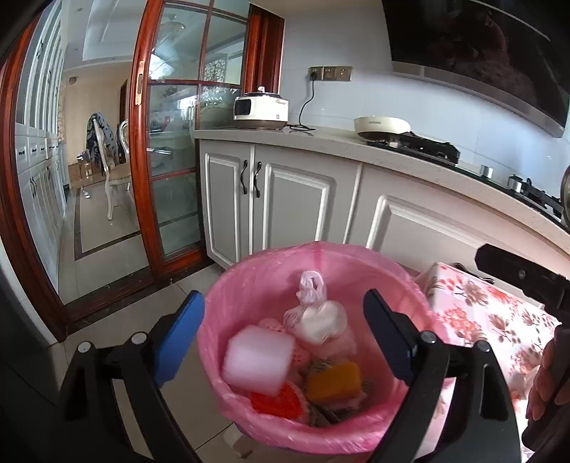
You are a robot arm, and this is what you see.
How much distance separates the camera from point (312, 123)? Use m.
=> The depth is 1.135 meters.
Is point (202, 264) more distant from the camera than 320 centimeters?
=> No
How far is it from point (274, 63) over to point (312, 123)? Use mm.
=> About 501 millimeters apart.
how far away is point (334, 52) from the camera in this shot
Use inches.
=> Roughly 34.3 inches.
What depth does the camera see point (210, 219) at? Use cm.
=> Looks like 106.6 centimeters.
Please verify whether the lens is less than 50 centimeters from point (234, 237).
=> No
